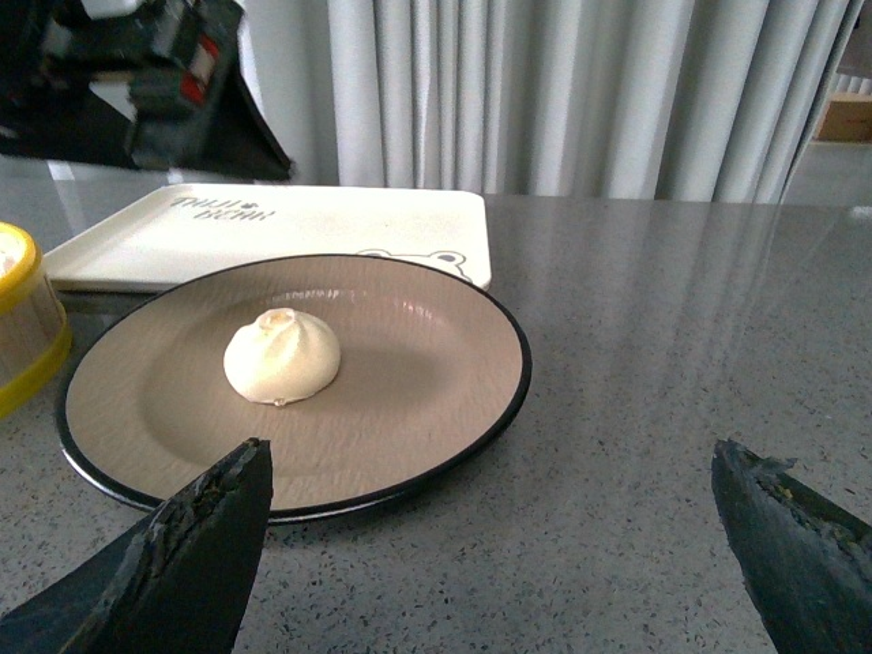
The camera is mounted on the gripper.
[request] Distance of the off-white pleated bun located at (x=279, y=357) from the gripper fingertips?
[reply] approximately 18.4 cm
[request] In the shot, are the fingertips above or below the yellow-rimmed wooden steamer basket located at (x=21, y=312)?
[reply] below
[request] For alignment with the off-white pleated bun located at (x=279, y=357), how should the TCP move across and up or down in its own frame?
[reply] 8.4 cm to the left and 7.2 cm down
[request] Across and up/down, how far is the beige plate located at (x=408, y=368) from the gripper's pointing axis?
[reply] 2.5 cm to the left and 10.0 cm down
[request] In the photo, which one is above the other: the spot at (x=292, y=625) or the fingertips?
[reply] the fingertips
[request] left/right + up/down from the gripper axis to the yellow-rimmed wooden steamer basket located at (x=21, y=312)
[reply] 24.8 cm to the left and 7.5 cm down
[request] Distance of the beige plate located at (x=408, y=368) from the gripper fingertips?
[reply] approximately 20.6 cm
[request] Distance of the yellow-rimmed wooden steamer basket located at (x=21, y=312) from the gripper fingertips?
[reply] approximately 32.5 cm
